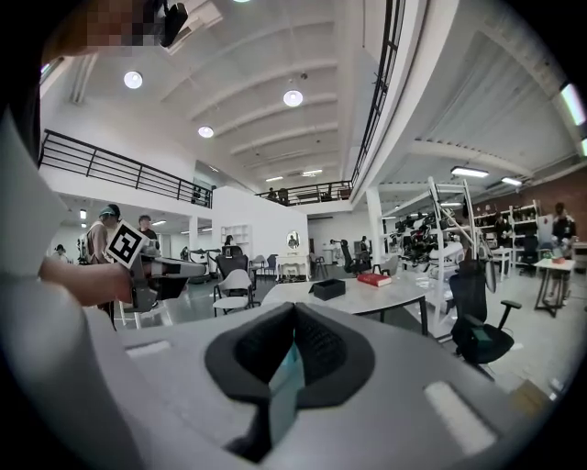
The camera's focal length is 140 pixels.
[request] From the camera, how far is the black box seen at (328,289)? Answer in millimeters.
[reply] I'd say 877 millimeters.
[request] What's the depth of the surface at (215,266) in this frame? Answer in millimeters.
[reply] Close to 4728 millimeters.
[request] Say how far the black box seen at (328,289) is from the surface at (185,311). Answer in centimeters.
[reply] Looks like 300.1 centimeters.
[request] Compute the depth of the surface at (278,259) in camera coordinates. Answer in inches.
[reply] Close to 167.8 inches.
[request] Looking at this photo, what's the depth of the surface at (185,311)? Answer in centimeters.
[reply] Roughly 218.0 centimeters from the viewpoint.
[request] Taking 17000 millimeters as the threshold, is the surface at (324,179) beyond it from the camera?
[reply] Nope.
